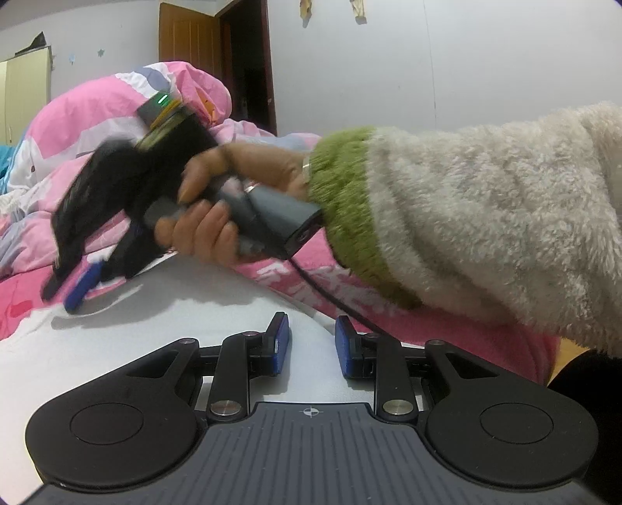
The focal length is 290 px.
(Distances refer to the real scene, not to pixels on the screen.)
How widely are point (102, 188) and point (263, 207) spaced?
0.11 meters

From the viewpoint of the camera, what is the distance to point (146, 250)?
0.22m

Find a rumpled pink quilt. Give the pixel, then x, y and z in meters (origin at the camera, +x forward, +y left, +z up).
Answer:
(116, 112), at (0.602, 0.542, 0.396)

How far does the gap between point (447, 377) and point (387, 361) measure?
0.02 m

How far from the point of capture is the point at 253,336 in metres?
0.10

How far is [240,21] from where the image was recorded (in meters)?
1.94

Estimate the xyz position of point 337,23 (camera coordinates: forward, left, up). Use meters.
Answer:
(1.333, -0.155, 1.391)

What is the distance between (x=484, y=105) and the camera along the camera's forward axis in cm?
102.3

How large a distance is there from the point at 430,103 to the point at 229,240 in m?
1.41

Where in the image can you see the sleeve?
[486,217]

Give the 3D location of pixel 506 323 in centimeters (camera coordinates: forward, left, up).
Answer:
(16.0, -13.0, -4.6)

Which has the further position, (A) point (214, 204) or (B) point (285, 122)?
(B) point (285, 122)

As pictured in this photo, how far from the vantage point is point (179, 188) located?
0.19m

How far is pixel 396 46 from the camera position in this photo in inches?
46.47

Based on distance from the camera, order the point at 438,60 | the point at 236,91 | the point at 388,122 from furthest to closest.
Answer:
1. the point at 236,91
2. the point at 388,122
3. the point at 438,60

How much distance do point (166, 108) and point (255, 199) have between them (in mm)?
98

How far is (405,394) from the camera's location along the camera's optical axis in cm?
6.7

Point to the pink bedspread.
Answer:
[23,302]

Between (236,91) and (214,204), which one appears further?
(236,91)

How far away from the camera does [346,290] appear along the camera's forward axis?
22.1cm

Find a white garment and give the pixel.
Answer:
(156, 330)
